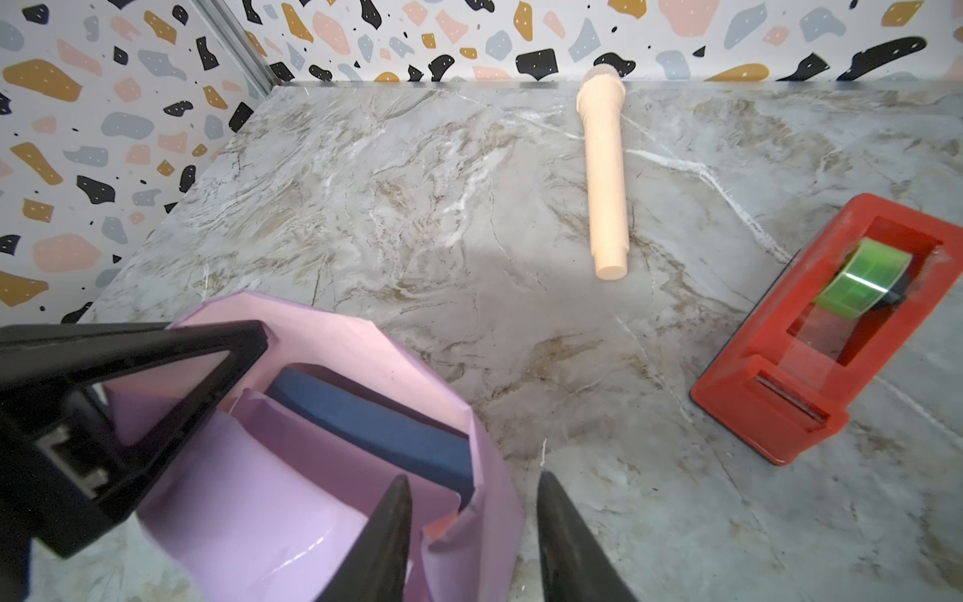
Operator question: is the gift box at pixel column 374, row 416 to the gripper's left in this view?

yes

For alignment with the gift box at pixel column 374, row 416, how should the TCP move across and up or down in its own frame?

Move the gripper 43mm left and 25mm down.

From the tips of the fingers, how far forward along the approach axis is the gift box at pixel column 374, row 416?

The gift box at pixel column 374, row 416 is 52mm ahead.

